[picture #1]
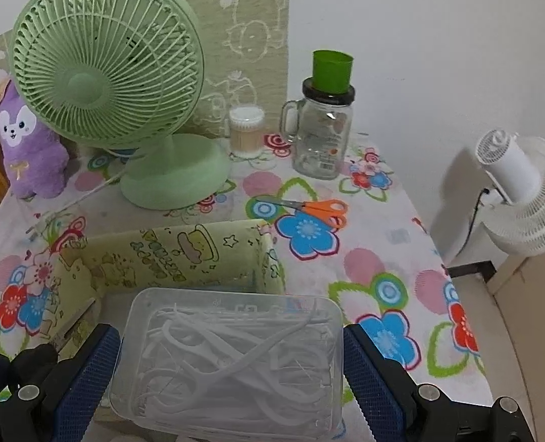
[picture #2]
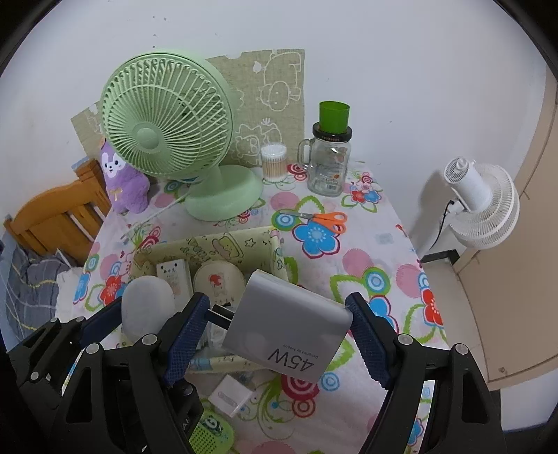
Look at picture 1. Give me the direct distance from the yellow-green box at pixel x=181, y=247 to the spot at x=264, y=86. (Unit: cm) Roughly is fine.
~35 cm
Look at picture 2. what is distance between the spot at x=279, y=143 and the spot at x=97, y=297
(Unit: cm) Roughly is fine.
It comes to 51 cm.
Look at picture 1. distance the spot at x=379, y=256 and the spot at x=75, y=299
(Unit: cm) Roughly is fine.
35 cm
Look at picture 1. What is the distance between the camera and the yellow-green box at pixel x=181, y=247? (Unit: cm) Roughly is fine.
It's 28 cm away.
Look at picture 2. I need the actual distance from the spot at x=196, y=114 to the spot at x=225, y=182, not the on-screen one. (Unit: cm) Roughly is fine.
Roughly 24 cm.
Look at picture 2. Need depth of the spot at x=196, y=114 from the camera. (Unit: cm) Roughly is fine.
Somewhere near 21 cm.
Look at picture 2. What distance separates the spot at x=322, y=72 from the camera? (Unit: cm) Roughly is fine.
35 cm.
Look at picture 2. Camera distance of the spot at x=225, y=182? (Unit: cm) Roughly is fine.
44 cm.
